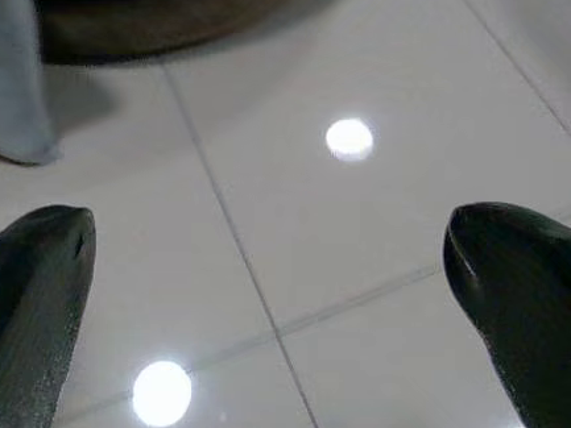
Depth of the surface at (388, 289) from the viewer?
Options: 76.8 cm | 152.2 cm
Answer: 76.8 cm
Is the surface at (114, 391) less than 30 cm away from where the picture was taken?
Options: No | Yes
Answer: No
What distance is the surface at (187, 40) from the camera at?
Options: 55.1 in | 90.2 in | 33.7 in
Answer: 33.7 in
